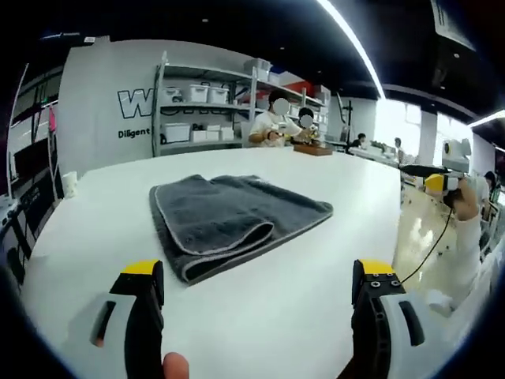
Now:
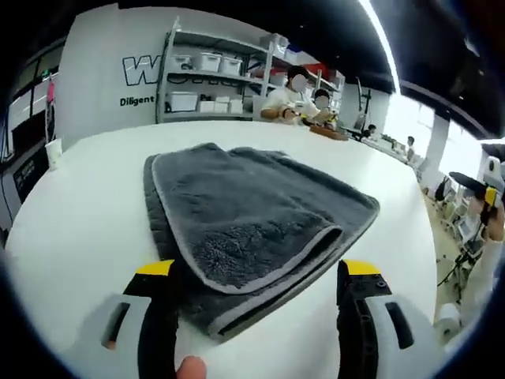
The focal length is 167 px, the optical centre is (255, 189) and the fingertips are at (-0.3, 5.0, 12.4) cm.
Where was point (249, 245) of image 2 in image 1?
[208, 233]
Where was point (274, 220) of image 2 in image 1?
[227, 221]
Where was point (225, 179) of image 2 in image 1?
[204, 200]
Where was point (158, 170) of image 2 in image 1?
[159, 197]
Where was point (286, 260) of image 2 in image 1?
[231, 243]
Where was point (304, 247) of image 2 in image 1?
[244, 236]
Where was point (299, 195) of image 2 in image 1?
[256, 206]
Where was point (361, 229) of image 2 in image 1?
[306, 227]
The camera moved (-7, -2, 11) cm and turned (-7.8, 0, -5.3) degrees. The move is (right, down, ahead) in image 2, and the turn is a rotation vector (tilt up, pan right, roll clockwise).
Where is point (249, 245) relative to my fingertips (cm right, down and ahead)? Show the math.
Match in image 1: (208, 233)
Lens distortion: too large to triangulate
Depth ~ 13.3 cm
Right of the camera ~ -0.5 cm
Down from the camera ~ 4.7 cm
Offset = (right, down, depth) - fingertips = (-0.5, 4.7, 13.3) - (-0.3, 5.0, 12.4) = (-0.2, -0.3, 0.9) cm
Between the fingers? maybe
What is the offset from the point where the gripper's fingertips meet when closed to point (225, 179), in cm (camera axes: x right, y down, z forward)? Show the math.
Match in image 1: (204, 200)
Lens distortion: too large to triangulate
Depth ~ 24.2 cm
Right of the camera ~ -4.5 cm
Down from the camera ~ -1.4 cm
Offset = (right, down, depth) - fingertips = (-4.5, -1.4, 24.2) - (-0.3, 5.0, 12.4) = (-4.2, -6.4, 11.8) cm
Between the fingers? no
